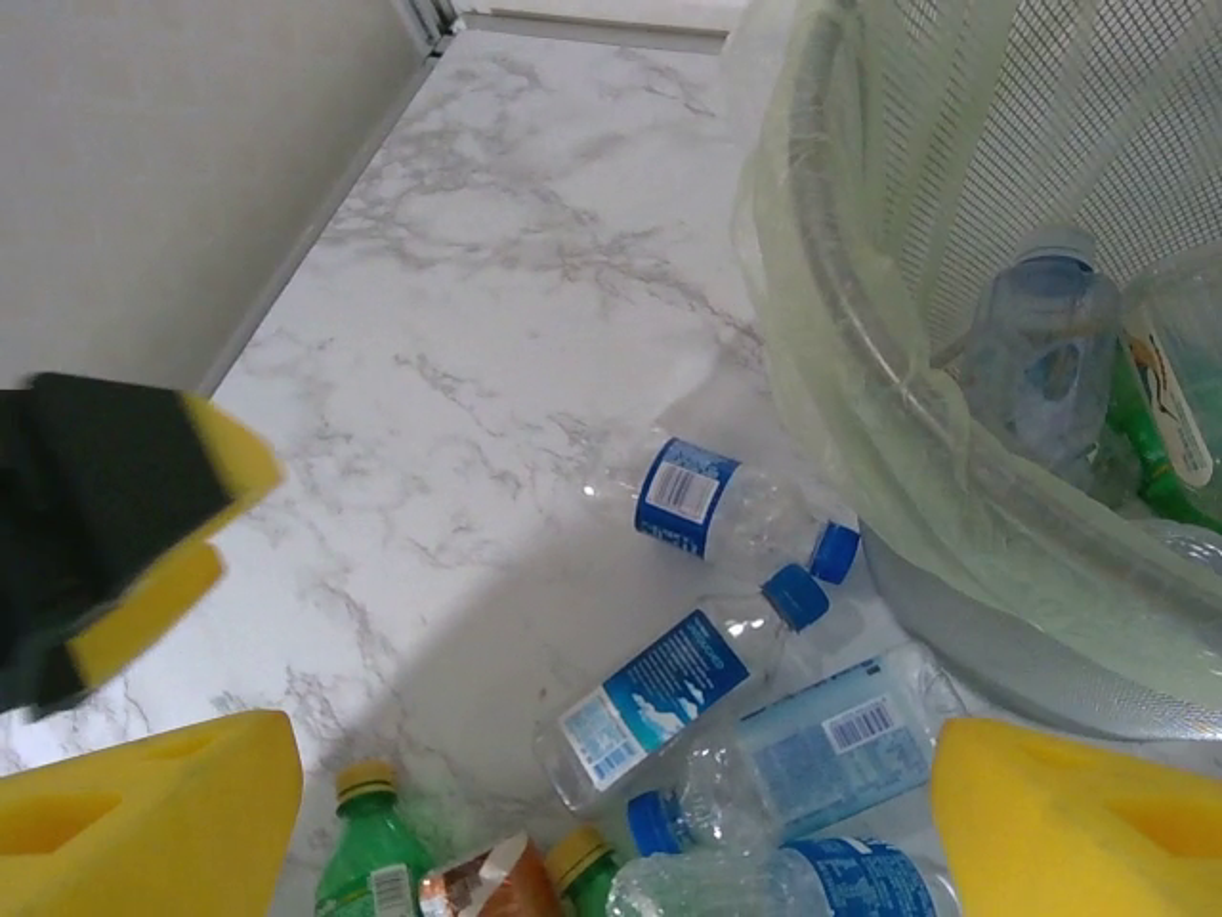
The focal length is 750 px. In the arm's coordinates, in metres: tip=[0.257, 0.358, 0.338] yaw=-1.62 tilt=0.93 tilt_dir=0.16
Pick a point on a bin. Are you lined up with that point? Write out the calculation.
Bin: pixel (821, 362)
Going straight down, the gripper lands at: (784, 817)
Error right in the image ≈ 0.034 m
Error up in the image ≈ 0.083 m
Image right, in the arm's axes = (cos(yaw), sin(yaw)) = (cos(-1.62), sin(-1.62)) = (-0.049, -0.999)
Image up, in the arm's axes = (-sin(yaw), cos(yaw)) = (0.999, -0.049)
Move = error right × image right + error up × image up = 0.034 × (-0.049, -0.999) + 0.083 × (0.999, -0.049) = (0.081, -0.038) m
New position = tip + move = (0.257, 0.358) + (0.081, -0.038) = (0.338, 0.320) m
Length of the move = √(0.081² + (-0.038)²) = 0.089 m
Lined up (within 0.02 m)? 0.089 ≥ 0.02, so no
